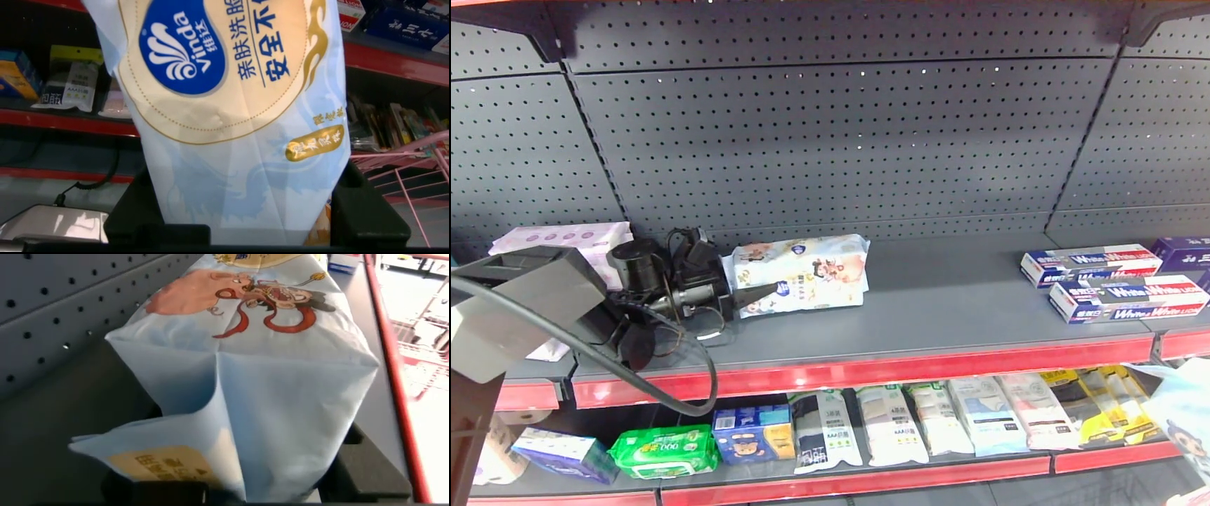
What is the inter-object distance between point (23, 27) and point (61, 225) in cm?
68.5

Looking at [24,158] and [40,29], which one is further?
[24,158]

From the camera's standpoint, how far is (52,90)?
0.642 meters

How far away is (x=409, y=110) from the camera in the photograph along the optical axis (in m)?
0.973

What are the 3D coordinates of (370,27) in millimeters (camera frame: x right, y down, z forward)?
(278, -191, 429)

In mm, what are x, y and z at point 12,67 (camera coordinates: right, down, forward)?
(-506, -147, 551)

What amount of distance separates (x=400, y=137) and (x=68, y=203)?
53.69 inches

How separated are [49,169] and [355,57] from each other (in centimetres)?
114.1

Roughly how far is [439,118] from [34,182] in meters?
1.920

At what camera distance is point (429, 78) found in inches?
18.09

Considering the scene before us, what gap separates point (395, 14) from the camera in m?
0.409

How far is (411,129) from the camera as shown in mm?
913

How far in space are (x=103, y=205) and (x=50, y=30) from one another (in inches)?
27.50

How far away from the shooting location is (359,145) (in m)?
0.796

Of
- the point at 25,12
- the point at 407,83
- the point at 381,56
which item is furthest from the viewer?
the point at 407,83

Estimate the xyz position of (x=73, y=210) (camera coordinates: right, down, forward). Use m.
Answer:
(-0.584, 0.322, 0.898)

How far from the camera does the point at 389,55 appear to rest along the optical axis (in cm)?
42.9

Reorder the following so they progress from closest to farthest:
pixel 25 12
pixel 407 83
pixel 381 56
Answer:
pixel 381 56 < pixel 25 12 < pixel 407 83

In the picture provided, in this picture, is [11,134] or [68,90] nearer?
[68,90]

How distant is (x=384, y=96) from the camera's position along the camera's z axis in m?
0.969

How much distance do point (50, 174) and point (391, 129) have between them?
4.575ft

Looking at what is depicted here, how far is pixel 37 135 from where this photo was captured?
3.240ft

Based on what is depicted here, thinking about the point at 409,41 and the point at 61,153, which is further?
the point at 61,153
